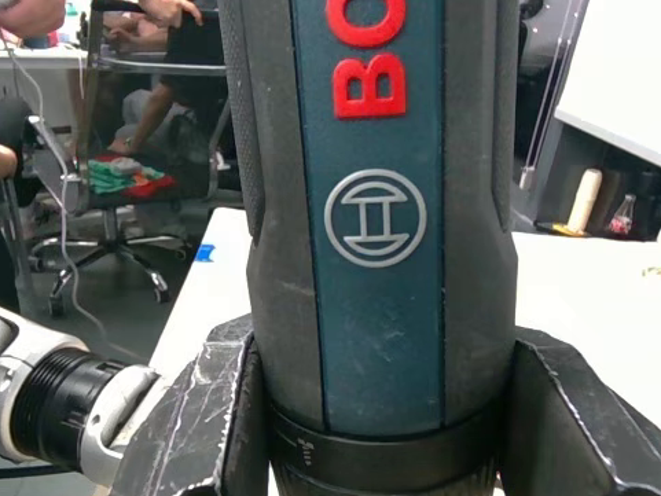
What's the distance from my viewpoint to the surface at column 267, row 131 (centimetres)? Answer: 6.4
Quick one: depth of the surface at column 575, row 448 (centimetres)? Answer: 6.1
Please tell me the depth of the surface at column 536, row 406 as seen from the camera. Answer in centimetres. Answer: 7.0
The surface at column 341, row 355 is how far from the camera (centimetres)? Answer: 6.8
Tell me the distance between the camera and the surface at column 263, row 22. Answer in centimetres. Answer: 6.2
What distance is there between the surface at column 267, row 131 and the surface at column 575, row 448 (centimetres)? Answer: 5.2
